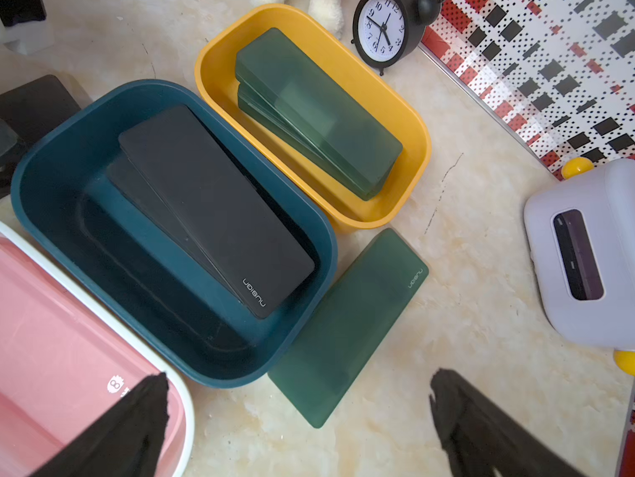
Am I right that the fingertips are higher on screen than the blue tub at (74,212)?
No.
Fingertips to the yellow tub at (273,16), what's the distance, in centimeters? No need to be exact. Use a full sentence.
The Euclidean distance from the gripper fingertips to the yellow tub at (273,16) is 37 cm.
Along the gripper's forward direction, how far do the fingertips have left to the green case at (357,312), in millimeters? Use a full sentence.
The approach-axis offset between the TCP and the green case at (357,312) is 166 mm.
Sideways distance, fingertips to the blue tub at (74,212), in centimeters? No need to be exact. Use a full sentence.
I need to move sideways to line up with the blue tub at (74,212), and the move is 21 cm left.
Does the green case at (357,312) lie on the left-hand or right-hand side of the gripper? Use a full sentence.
From the hand's current position, the green case at (357,312) is to the right.
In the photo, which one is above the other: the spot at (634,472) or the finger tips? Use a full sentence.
In the photo, the finger tips are above the spot at (634,472).
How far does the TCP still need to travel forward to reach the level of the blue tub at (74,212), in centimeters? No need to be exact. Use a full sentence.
The approach-axis offset between the TCP and the blue tub at (74,212) is 18 cm.
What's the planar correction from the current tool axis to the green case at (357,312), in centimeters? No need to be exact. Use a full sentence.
The in-plane displacement from the gripper axis to the green case at (357,312) amounts to 6 cm right and 11 cm down.
